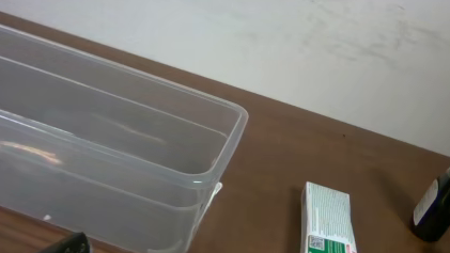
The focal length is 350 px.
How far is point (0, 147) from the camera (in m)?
0.252
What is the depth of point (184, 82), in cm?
60.1
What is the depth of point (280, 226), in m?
0.358
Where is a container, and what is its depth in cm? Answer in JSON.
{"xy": [86, 143], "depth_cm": 23.7}
